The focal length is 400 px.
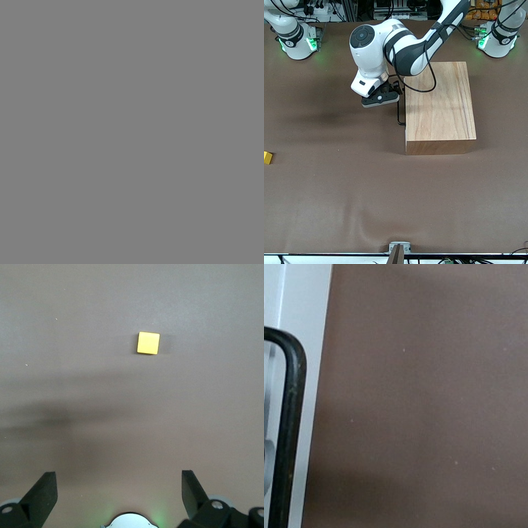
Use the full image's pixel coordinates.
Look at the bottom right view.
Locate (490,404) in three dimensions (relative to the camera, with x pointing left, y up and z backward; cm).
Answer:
(-8.1, -0.7, -33.8)

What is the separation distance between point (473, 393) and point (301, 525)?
19.8cm

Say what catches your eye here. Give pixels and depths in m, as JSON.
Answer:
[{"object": "handle", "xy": [292, 446], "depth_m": 0.201}]

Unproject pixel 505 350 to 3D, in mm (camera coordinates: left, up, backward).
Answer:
(-91, 38, -334)

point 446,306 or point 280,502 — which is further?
point 446,306

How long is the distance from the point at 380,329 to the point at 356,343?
25mm

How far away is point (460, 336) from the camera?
1.104 feet

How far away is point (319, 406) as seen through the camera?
1.152 feet

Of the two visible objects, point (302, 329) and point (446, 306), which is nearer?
point (302, 329)

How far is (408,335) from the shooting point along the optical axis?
1.116 feet

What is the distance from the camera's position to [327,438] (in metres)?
0.35

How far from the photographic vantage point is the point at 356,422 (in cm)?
34.9

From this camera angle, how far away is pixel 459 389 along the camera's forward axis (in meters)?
0.34

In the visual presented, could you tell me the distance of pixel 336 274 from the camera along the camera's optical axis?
34.1 cm

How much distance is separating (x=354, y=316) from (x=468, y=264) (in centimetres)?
10.5

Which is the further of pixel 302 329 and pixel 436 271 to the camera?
pixel 436 271

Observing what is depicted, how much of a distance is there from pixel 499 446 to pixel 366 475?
0.12 m

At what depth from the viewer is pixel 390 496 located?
35.1 cm
